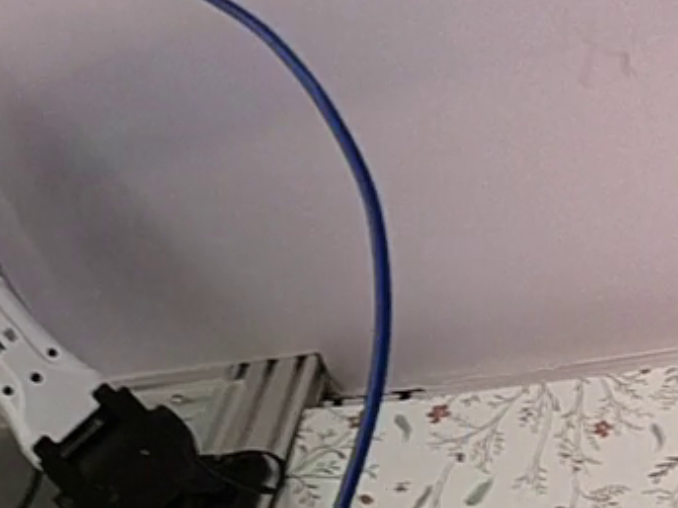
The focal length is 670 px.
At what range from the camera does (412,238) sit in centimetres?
51.8

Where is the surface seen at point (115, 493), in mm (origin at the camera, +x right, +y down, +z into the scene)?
(-122, 131, 339)

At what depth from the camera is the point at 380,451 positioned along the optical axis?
473mm

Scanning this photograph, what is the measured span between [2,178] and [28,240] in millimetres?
67

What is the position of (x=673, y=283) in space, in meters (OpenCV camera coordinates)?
(0.261, 0.017, 0.484)

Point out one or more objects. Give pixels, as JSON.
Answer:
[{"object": "blue cable", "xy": [382, 257]}]

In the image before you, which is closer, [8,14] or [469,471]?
[469,471]

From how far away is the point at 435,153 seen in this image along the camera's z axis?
477 millimetres

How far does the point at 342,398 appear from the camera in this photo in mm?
597

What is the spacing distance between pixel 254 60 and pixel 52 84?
0.176m

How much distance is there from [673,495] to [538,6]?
1.021 ft

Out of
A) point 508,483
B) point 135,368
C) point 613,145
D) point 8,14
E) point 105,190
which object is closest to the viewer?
point 508,483

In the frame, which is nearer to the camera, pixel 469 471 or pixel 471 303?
pixel 469 471

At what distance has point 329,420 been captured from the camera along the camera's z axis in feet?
1.700

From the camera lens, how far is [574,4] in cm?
39.8

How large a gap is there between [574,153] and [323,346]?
0.279m

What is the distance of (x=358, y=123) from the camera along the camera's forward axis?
47.7cm

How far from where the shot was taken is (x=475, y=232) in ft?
1.652
